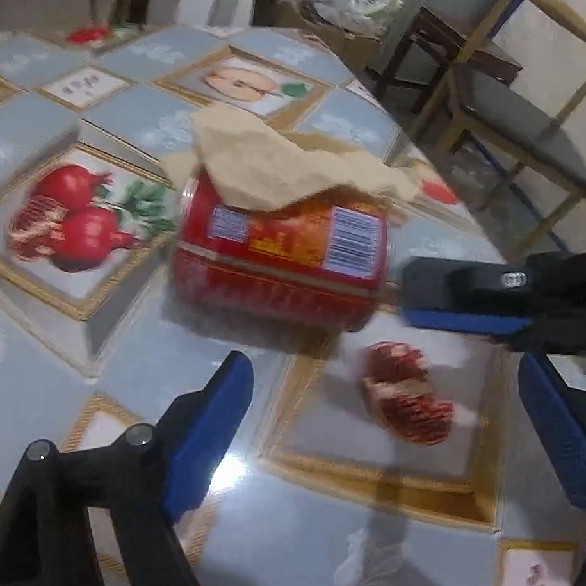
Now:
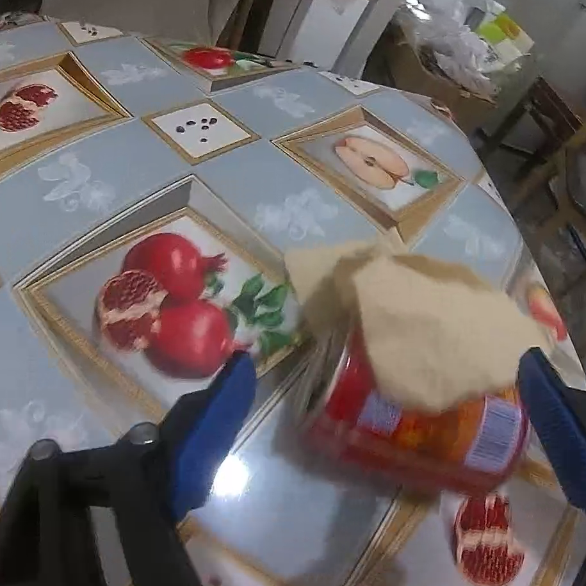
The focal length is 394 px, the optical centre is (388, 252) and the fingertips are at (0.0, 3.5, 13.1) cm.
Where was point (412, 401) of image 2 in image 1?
[252, 204]
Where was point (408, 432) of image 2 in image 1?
[259, 240]
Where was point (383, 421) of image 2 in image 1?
[231, 230]
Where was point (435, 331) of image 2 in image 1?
[266, 144]
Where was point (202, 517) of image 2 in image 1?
[107, 390]
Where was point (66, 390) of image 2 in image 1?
out of view
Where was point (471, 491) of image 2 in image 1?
[351, 316]
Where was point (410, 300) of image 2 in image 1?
[239, 123]
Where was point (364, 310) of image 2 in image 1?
[201, 137]
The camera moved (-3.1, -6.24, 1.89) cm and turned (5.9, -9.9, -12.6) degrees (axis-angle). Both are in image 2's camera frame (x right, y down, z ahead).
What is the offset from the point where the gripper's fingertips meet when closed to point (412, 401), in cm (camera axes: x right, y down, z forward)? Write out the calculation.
In image 1: (252, 204)
Lens distortion: small
Corrected for the turn = (252, 204) rotated by (-5.9, 9.9, 12.6) degrees = (334, 226)
Disparity in y = 226 - 401 = -175 px
Pixels from centre = 226 - 252 = -26 px
Depth = (focal length × move down - pixels from centre × move ahead) / disparity = (394 × (-6.24) - (-26) × 1.89) / (-175) = (-2458.56 - (-49.14)) / (-175) = -2409.42 / (-175) = 13.8 cm
Right of the camera ≈ 0.9 cm
Down from the camera ≈ 5.5 cm
From the fingertips = (right, down, depth) - fingertips = (0.9, 5.5, 13.8) - (0.0, 3.5, 13.1) = (0.9, 2.0, 0.7) cm
Between the fingers? no
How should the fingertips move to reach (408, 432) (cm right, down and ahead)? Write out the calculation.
In image 1: (259, 240)
Lens distortion: too large to triangulate
Estimated depth ≈ 13.4 cm
Right of the camera ≈ 0.8 cm
Down from the camera ≈ 6.6 cm
From the fingertips = (right, down, depth) - fingertips = (0.8, 6.6, 13.4) - (0.0, 3.5, 13.1) = (0.8, 3.1, 0.3) cm
Between the fingers? no
